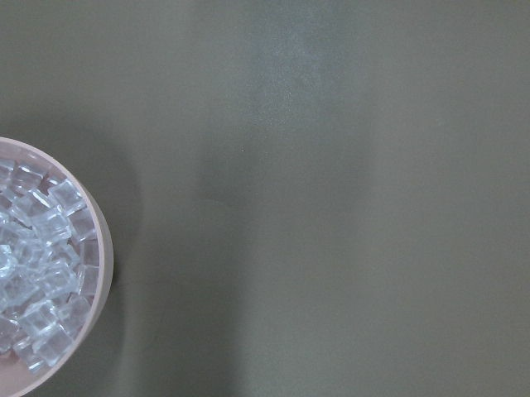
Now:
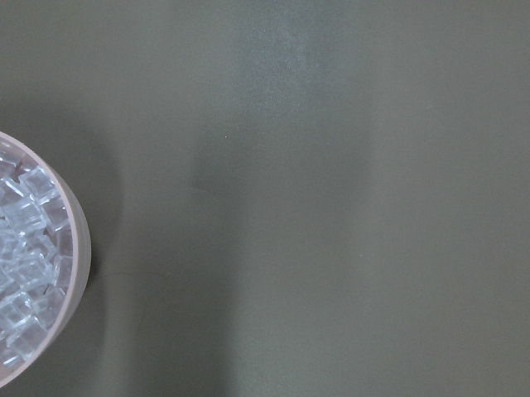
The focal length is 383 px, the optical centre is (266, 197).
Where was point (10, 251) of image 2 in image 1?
[36, 260]
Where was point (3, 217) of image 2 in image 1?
[30, 227]
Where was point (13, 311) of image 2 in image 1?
[39, 318]
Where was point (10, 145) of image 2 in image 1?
[36, 157]
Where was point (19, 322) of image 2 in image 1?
[44, 329]
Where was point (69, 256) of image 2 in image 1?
[94, 266]
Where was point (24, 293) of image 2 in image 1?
[49, 300]
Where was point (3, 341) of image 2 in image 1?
[29, 347]
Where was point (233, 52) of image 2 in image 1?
[250, 68]
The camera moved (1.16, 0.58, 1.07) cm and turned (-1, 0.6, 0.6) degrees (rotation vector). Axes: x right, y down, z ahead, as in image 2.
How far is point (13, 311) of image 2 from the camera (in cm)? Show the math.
Same point in image 1: (39, 318)
Lens distortion: small
Corrected for the turn = (39, 318) rotated by (1, -0.6, -0.6) degrees = (36, 314)
Shift in x = 36 - 13 = 23 px
Pixels from centre = 36 - 266 = -230 px
Depth = (focal length * move right - pixels from centre * move ahead) / shift = (383 * 1.16 - (-230) * 1.07) / 23 = (444.28 - (-246.1)) / 23 = 690.38 / 23 = 30.0 cm
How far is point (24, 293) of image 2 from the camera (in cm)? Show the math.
Same point in image 1: (49, 300)
Lens distortion: small
Corrected for the turn = (49, 300) rotated by (1, -0.6, -0.6) degrees = (46, 296)
Shift in x = 46 - 24 = 22 px
Pixels from centre = 46 - 266 = -220 px
Depth = (focal length * move right - pixels from centre * move ahead) / shift = (383 * 1.16 - (-220) * 1.07) / 22 = (444.28 - (-235.4)) / 22 = 679.68 / 22 = 30.9 cm
